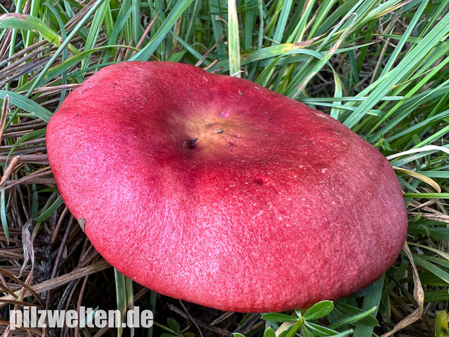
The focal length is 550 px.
The green leaf seen at (279, 317) closer than 10 cm to the lens? (yes/no) Answer: No.
I need to know: is the mushroom over 24 cm from the camera? (yes/no) Answer: No.
So which is further, pixel (177, 230) or pixel (262, 136)? Answer: pixel (262, 136)
Straight-line distance, pixel (81, 185) to the green leaf seen at (279, 317)? Measure in centimeters. Just the number. Answer: 7.2
Is the separation between pixel (81, 185) and the camera under 20 cm? (yes/no) Answer: Yes.
